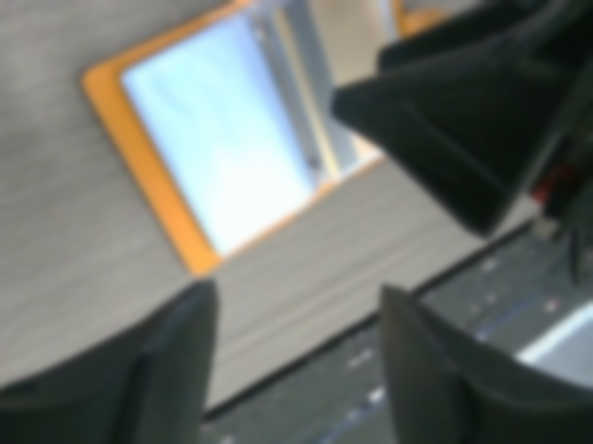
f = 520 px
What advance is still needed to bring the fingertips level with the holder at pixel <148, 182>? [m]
0.078

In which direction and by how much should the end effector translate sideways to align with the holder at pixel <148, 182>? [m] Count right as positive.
-0.065

